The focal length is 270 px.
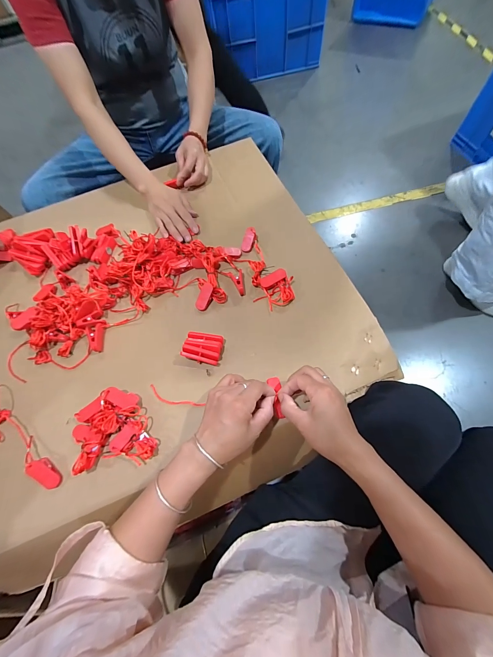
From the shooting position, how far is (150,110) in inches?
28.17

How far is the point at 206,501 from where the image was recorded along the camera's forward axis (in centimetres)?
42.6

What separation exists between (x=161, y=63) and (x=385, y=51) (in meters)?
1.600

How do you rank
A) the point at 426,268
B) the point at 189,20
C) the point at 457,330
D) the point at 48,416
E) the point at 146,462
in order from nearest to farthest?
the point at 146,462 → the point at 48,416 → the point at 189,20 → the point at 426,268 → the point at 457,330

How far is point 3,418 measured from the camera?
0.424 metres

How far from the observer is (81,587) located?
0.276m

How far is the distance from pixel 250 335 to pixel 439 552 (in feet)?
1.104

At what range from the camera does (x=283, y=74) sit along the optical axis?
1552 mm

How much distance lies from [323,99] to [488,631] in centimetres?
187.1

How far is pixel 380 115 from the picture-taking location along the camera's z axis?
52.01 inches

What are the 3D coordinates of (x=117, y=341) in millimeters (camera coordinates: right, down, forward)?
(-226, 22, 474)

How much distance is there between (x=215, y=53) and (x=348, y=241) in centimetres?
83.5

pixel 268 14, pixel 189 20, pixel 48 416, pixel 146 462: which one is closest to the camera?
pixel 146 462

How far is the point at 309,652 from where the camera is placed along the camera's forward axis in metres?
0.208

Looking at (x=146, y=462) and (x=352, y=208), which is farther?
(x=352, y=208)

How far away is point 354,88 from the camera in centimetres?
141.1

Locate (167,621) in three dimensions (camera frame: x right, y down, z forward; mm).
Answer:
(-70, 259, 238)

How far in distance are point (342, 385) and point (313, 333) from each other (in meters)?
0.095

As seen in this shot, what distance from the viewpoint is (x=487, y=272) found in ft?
2.324

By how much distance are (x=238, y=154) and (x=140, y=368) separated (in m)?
0.550

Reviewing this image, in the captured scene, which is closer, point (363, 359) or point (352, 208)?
point (363, 359)

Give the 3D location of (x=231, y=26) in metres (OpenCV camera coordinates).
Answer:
(-0.077, -1.506, 1.343)

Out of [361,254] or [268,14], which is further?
[268,14]
